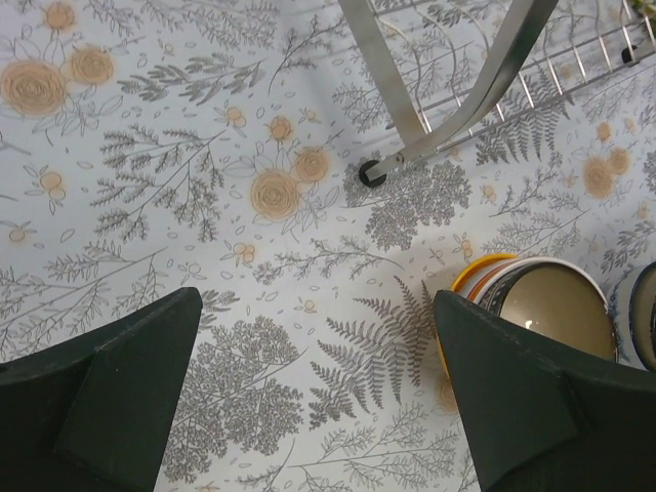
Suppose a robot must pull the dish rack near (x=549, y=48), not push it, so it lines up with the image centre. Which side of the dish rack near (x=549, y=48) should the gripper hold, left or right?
left

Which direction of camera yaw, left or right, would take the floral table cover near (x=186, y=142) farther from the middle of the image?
right

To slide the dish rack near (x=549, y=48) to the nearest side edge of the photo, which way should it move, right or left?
right

